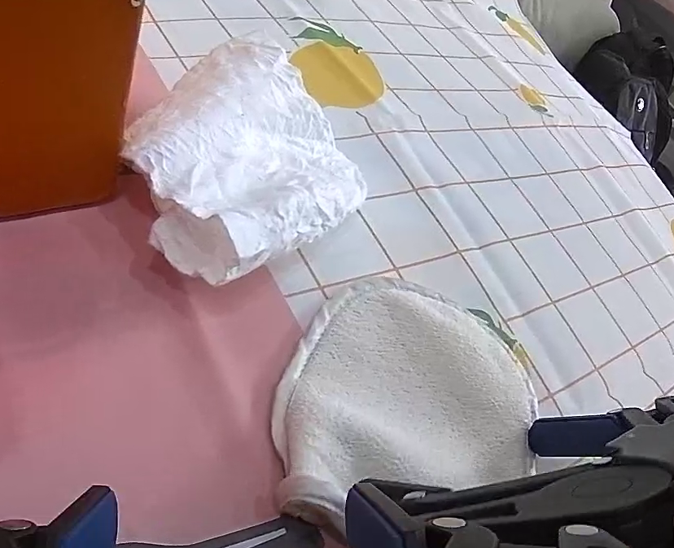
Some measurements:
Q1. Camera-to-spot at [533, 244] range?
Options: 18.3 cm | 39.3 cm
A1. 39.3 cm

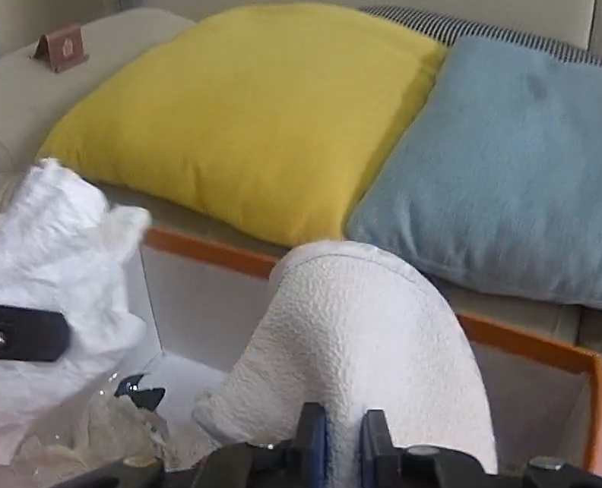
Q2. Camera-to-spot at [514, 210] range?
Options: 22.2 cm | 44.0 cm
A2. 44.0 cm

